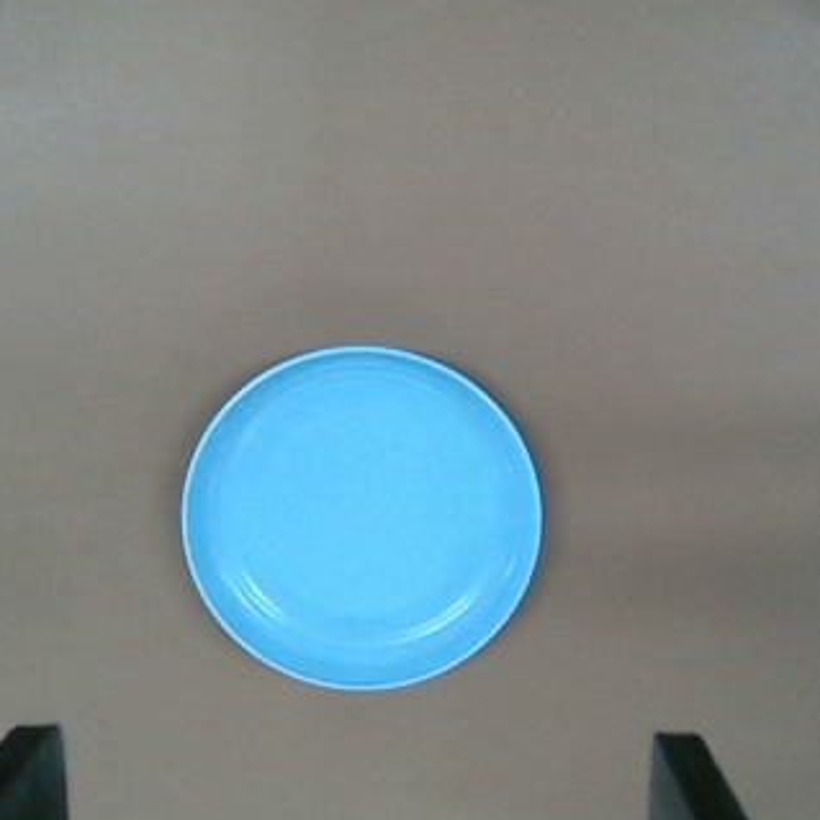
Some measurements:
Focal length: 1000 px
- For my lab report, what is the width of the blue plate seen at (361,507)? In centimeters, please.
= 20.0
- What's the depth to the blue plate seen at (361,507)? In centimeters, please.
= 56.7
